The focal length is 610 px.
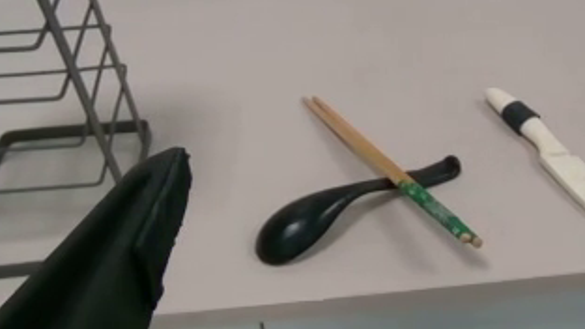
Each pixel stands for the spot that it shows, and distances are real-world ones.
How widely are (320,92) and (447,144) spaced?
135mm

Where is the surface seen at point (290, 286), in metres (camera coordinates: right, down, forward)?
(-0.001, 0.077, 0.386)

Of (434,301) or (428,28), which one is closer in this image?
(434,301)

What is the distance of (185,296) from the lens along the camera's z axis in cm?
39.1

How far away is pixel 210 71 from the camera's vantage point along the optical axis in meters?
0.609

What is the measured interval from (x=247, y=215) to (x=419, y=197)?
0.124 meters

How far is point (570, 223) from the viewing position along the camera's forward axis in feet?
1.320

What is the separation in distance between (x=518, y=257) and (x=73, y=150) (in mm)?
355

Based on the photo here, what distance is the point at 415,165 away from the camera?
467 millimetres

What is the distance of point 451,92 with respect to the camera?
54.4 cm

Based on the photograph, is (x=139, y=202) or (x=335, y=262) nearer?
(x=139, y=202)

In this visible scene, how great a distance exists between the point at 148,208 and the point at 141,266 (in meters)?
0.011

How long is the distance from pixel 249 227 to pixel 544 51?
0.357m

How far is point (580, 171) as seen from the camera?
430mm

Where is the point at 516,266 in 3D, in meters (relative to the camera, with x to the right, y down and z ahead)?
(0.145, 0.066, 0.377)

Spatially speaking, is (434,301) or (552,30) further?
(552,30)

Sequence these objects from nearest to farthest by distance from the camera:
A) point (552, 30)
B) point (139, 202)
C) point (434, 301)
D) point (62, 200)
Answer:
point (139, 202) < point (434, 301) < point (62, 200) < point (552, 30)

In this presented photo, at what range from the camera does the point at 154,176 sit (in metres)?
0.120

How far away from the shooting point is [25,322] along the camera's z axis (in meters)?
0.089

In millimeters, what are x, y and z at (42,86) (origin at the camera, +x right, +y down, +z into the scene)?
(-228, -70, 608)

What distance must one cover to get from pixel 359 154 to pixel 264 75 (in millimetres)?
155

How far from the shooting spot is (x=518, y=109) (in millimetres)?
488

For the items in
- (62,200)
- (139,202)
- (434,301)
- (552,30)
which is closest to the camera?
(139,202)
